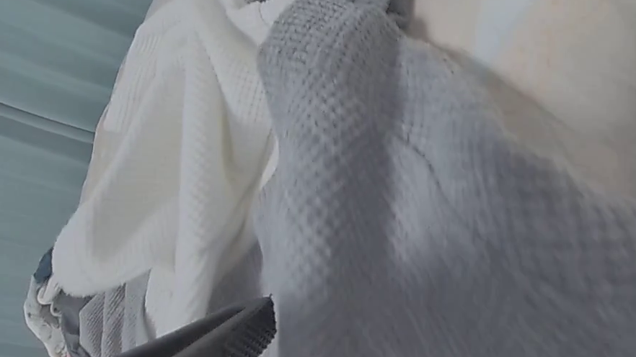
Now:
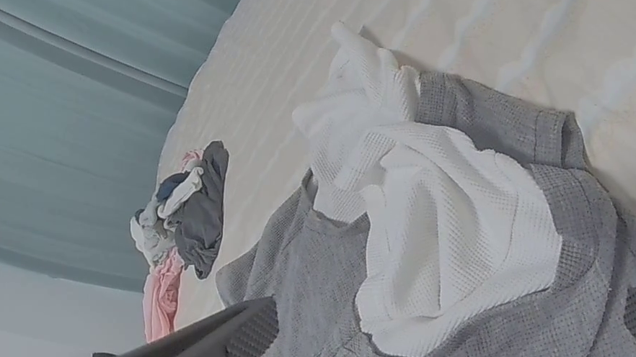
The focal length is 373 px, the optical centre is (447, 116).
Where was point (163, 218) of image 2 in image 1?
[46, 304]
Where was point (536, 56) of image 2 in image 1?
out of view
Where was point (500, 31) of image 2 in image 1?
out of view
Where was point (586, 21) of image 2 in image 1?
out of view
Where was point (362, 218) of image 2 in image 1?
out of view
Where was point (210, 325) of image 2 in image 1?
on the gripper
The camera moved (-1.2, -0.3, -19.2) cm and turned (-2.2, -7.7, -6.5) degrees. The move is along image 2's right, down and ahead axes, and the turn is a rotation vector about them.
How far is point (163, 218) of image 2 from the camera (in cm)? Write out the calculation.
Same point in image 1: (46, 304)
Lens distortion: too large to triangulate
Depth by eye: about 64.8 cm
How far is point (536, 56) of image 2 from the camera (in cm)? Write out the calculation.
Same point in image 1: out of view, so can't triangulate
Depth by eye: about 28.0 cm
